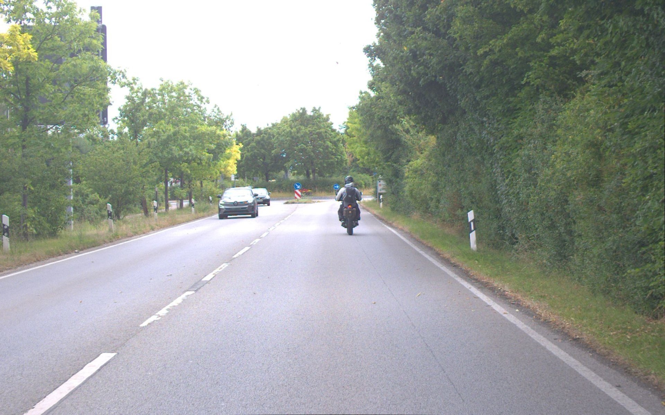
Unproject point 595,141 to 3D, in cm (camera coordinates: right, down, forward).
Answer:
(322, -75, 1442)

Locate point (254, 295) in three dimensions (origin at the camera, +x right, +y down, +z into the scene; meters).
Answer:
(-1.03, 1.23, 15.99)

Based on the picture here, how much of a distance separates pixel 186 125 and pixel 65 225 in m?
31.4

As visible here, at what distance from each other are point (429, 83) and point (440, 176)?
10.5 metres

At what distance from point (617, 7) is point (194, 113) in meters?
56.3

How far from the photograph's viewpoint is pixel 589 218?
16691mm

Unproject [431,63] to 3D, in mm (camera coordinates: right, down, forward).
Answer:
(2177, -2994, 25492)

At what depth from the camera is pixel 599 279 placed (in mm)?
16072

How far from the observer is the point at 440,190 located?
133 ft

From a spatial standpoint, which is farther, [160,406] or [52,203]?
[52,203]

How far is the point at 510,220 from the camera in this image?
25.8m

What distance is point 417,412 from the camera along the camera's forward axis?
785 cm

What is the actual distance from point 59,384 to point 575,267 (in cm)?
1088

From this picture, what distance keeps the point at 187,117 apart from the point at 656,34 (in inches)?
2247

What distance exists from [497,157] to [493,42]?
633cm

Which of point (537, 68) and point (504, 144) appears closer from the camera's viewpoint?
point (537, 68)

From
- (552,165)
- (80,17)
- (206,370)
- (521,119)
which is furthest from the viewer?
(80,17)

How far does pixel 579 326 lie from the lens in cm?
1242

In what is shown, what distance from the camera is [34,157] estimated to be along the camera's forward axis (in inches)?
1135

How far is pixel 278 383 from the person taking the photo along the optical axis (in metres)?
9.00

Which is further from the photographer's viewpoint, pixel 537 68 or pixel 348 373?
pixel 537 68

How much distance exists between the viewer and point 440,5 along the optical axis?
75.6 ft

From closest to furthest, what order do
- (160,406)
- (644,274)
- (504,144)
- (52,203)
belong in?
(160,406) < (644,274) < (504,144) < (52,203)
